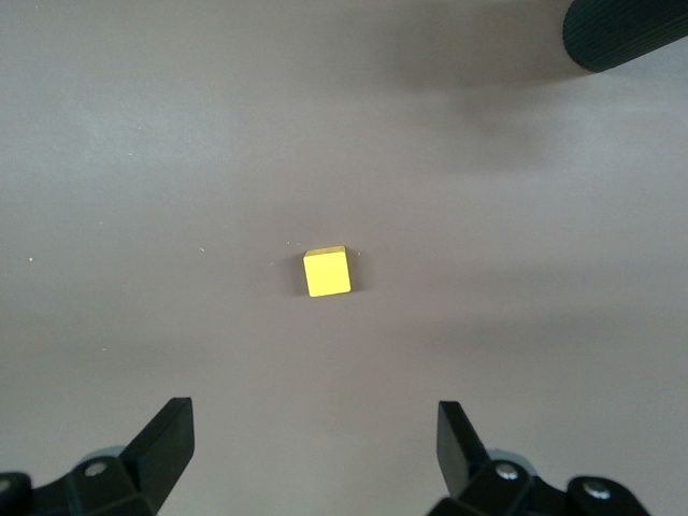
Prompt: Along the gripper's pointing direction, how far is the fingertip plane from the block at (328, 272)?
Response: 32.9cm.

